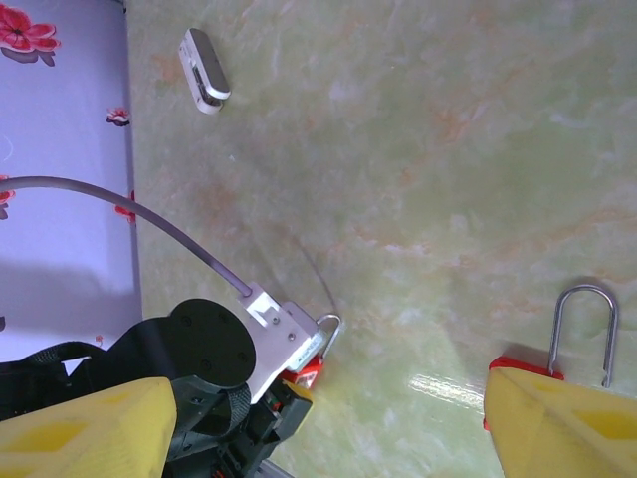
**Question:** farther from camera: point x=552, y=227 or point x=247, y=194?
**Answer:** Point x=247, y=194.

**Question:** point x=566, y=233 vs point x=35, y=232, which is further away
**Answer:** Point x=35, y=232.

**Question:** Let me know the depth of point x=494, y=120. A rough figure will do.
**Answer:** 25 cm.

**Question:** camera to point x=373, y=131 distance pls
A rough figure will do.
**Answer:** 32 cm.

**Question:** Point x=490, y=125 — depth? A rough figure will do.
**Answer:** 26 cm.

